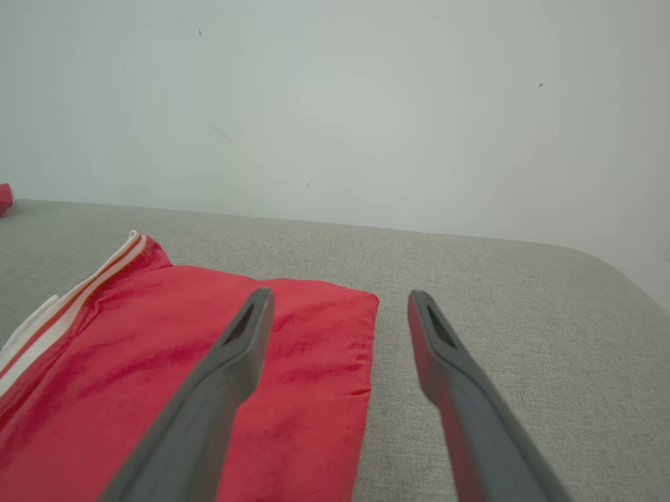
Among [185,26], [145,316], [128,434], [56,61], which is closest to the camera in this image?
[128,434]

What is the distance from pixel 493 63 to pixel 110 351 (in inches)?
24.30

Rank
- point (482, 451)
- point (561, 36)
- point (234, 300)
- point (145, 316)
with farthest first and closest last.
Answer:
1. point (561, 36)
2. point (234, 300)
3. point (145, 316)
4. point (482, 451)

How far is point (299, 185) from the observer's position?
0.671 meters

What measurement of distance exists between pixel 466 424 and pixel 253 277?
0.280 m

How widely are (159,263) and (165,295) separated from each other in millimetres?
36

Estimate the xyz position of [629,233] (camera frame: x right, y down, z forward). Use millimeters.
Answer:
(565, -33, 635)

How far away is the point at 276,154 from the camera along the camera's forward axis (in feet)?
2.128

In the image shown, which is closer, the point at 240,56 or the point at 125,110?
the point at 240,56

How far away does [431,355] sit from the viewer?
0.081 meters

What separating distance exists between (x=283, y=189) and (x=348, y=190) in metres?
0.129

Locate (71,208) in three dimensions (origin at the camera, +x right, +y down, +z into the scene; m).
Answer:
(-0.375, -0.060, 0.491)

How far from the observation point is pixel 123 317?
211 mm

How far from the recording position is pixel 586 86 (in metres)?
0.529

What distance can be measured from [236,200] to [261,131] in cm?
15.0

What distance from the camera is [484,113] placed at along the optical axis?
1.866ft

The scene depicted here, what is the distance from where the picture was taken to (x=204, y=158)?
2.199 feet

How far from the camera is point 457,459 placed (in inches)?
2.64

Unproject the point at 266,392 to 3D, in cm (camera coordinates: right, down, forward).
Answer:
(-3.8, 8.0, 19.5)

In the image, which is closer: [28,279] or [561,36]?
[28,279]

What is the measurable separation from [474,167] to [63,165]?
2.720 feet

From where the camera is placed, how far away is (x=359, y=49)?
550mm

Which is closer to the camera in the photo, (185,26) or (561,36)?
(561,36)
